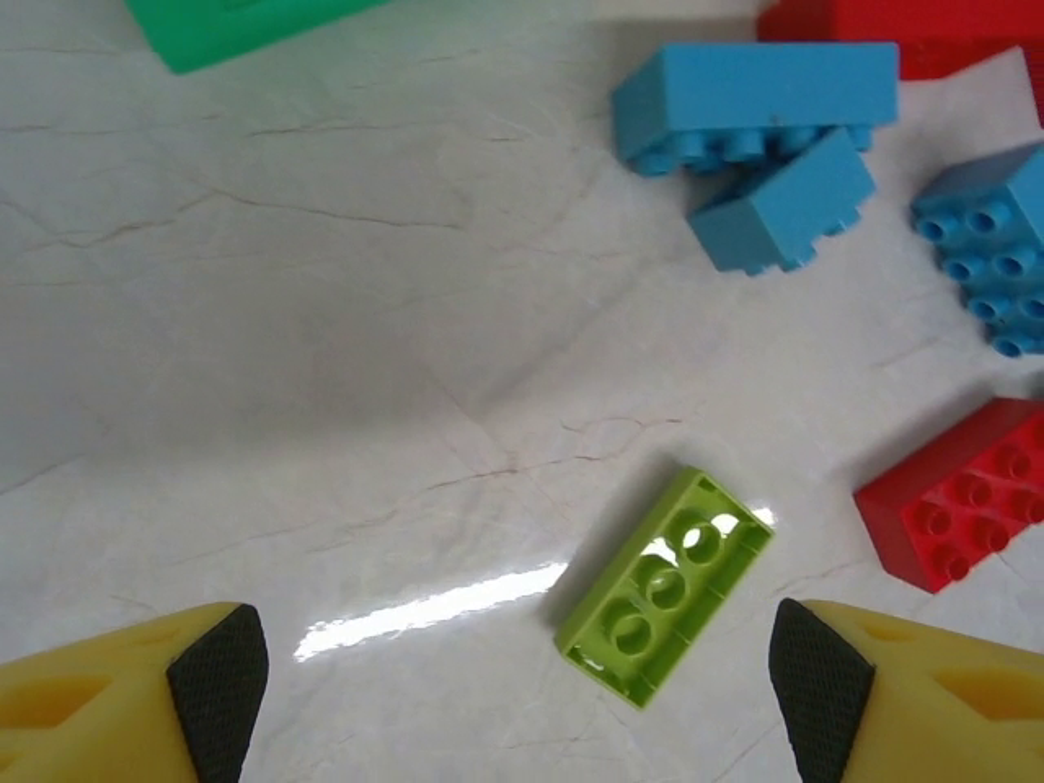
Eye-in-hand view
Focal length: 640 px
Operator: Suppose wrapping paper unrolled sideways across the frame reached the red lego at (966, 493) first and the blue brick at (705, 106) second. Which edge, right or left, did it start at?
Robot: right
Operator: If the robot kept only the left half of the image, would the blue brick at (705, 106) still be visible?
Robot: no
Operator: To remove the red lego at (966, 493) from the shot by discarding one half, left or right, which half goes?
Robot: right
